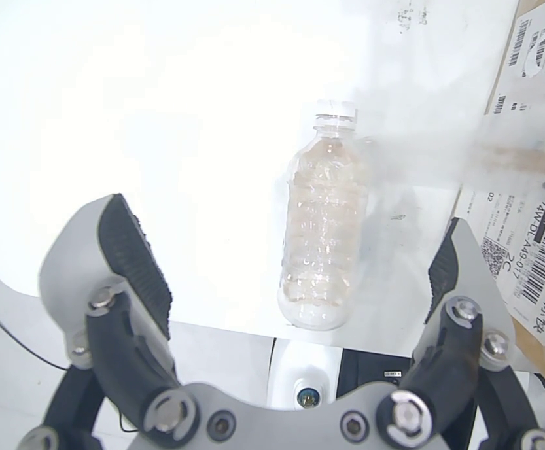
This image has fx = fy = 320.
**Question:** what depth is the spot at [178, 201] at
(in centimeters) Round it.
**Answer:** 30 centimeters

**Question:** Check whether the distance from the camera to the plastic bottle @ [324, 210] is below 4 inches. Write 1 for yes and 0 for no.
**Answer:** 0

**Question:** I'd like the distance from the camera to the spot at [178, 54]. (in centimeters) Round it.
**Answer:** 26 centimeters

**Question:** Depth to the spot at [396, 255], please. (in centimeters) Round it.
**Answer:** 29 centimeters

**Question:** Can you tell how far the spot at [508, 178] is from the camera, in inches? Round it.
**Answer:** 8 inches

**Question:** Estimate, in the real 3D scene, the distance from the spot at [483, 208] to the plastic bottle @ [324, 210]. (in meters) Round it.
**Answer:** 0.12 meters

